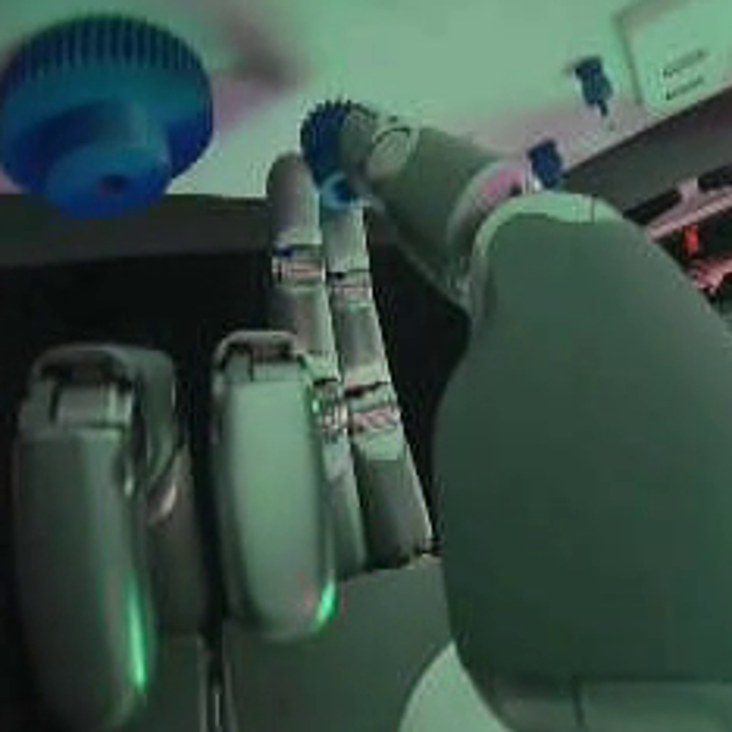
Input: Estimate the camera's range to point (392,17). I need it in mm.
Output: Around 102 millimetres.
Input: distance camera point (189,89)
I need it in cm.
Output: 9.6 centimetres from the camera.
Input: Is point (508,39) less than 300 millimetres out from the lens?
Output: yep
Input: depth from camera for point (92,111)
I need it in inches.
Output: Somewhere near 3.3 inches.
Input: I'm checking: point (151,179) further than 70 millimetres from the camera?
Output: yep
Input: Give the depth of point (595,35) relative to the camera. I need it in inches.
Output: 5.1 inches from the camera.
